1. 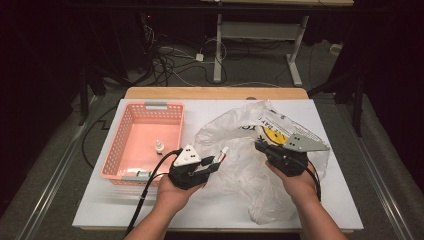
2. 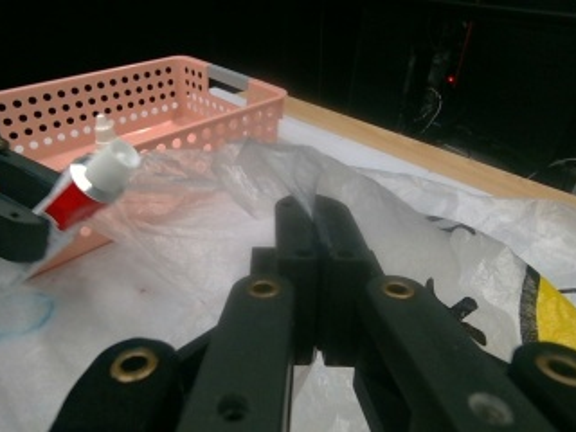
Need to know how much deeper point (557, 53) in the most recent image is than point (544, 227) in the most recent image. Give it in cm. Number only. 112.8
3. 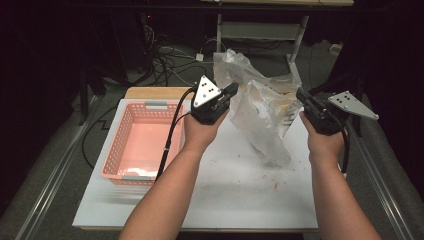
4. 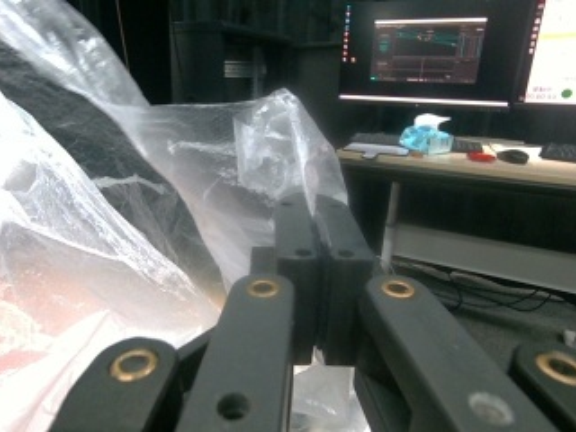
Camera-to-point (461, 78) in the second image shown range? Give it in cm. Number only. 177.4
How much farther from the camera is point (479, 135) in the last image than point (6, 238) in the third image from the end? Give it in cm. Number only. 135.5
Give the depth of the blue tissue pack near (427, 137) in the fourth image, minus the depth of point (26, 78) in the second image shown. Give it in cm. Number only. 44.3
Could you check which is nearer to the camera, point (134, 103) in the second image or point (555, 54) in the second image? point (134, 103) in the second image
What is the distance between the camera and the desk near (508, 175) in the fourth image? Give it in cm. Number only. 98.2
